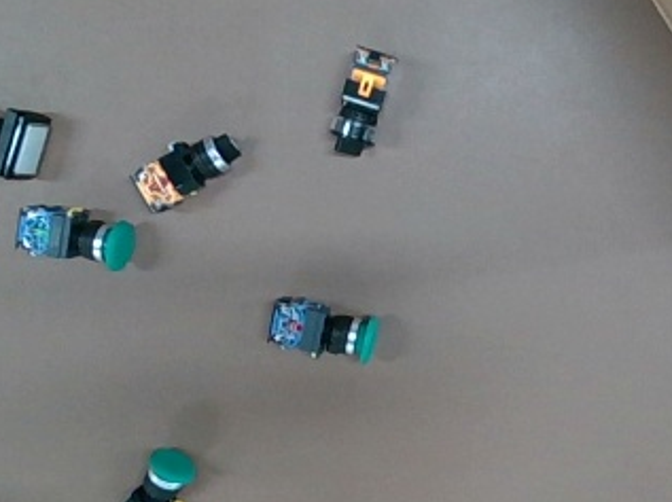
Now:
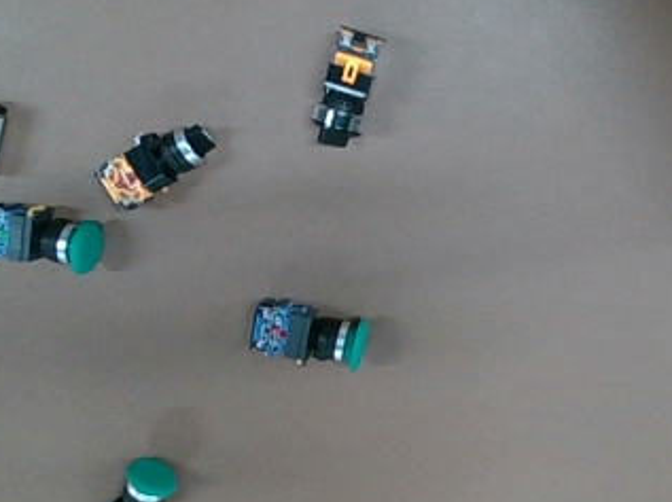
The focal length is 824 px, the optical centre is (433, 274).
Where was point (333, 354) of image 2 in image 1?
[345, 348]
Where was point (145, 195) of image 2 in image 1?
[175, 198]
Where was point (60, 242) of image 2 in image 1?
[96, 241]
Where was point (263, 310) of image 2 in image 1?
[281, 306]
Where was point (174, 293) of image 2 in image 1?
[199, 291]
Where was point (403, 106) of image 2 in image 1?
[412, 121]
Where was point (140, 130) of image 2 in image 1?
[173, 138]
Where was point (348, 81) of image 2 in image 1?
[364, 95]
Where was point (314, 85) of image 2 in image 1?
[333, 99]
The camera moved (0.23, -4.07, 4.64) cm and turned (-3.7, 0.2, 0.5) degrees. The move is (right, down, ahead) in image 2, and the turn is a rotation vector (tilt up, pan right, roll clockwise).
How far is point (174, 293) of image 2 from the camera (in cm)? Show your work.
In image 1: (199, 291)
Lens distortion: small
Corrected for the turn = (199, 291) rotated by (3.7, -0.2, -0.5) degrees = (196, 240)
Parallax in y = 240 - 293 = -53 px
Pixels from centre = 240 - 274 = -34 px
Depth = (focal length × move down - pixels from centre × move ahead) / parallax = (824 × (-4.07) - (-34) × 4.64) / (-53) = (-3353.68 - (-157.76)) / (-53) = -3195.92 / (-53) = 60.3 cm
